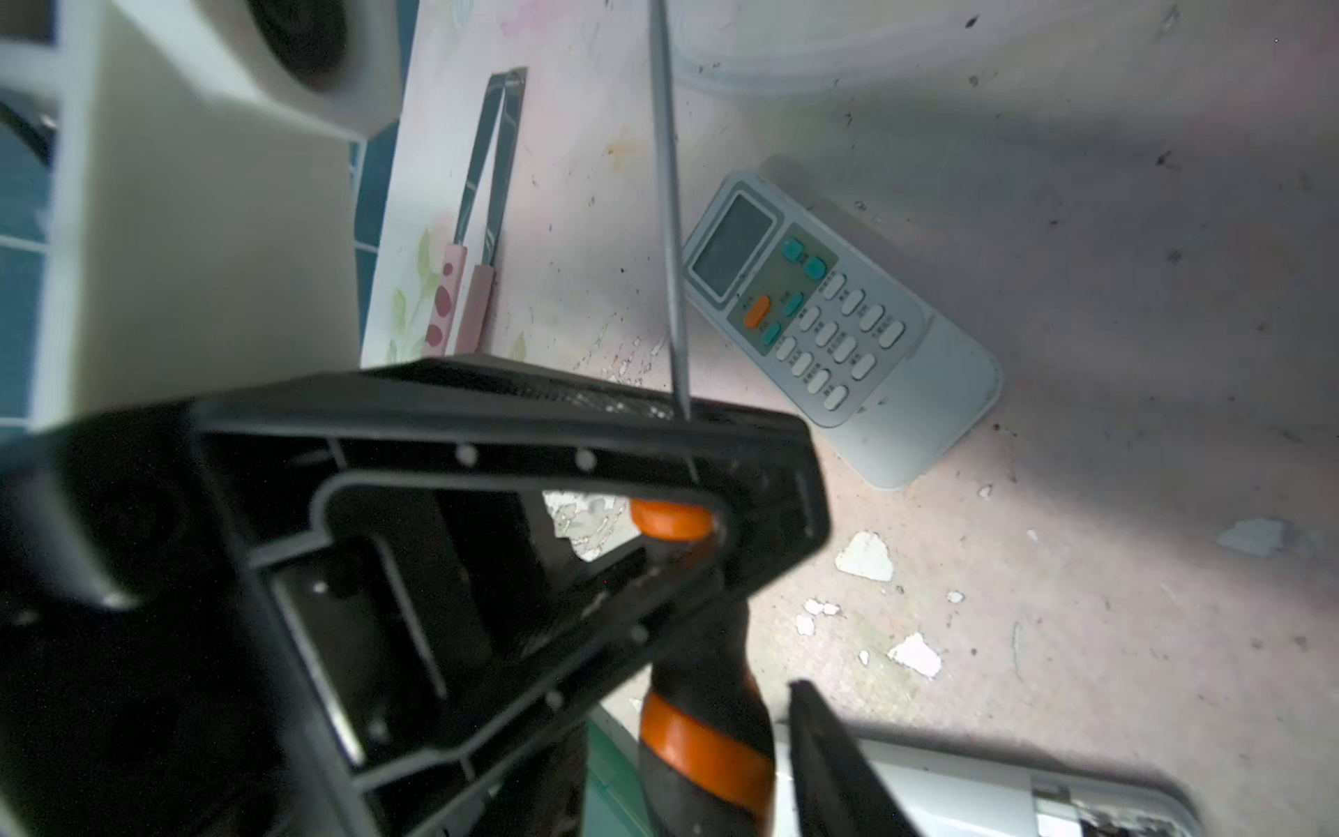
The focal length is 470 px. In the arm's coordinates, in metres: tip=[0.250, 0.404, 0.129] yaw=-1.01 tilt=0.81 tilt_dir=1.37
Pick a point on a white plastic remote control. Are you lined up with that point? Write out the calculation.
White plastic remote control: pixel (876, 367)
Where the gripper would land if lowered vertically: (852, 590)
Gap right in the picture ≈ 0.016 m
Gap up in the picture ≈ 0.077 m
Picture right, in the arm's axes = (cos(yaw), sin(yaw)) = (cos(-1.01), sin(-1.01)) = (0.532, -0.847)
Picture up, in the arm's axes = (-sin(yaw), cos(yaw)) = (0.847, 0.532)
Move = gap right * picture right + gap up * picture up = 0.016 * (0.532, -0.847) + 0.077 * (0.847, 0.532) = (0.074, 0.027) m
New position = tip + move = (0.250, 0.404) + (0.074, 0.027) = (0.324, 0.431) m
Distance to move = sqrt(0.074^2 + 0.027^2) = 0.079 m
Lined up (within 0.02 m)? 0.079 >= 0.02, so no
